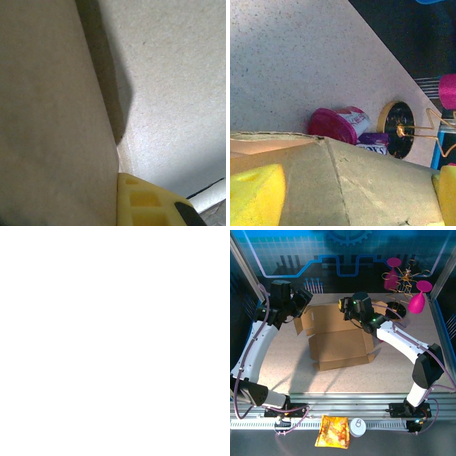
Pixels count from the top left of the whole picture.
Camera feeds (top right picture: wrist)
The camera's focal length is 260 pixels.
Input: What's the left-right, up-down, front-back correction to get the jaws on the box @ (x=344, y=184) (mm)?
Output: 8 mm left; 22 mm down; 17 mm forward
